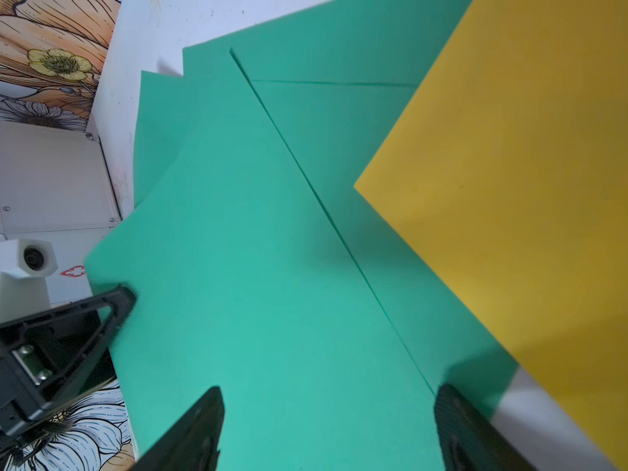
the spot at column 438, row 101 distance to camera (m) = 0.09
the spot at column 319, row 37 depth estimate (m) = 0.12
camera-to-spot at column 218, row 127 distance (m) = 0.17
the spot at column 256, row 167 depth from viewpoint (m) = 0.15
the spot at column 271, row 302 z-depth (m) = 0.15
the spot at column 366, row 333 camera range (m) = 0.11
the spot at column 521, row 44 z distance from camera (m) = 0.07
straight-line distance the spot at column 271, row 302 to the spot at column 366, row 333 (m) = 0.06
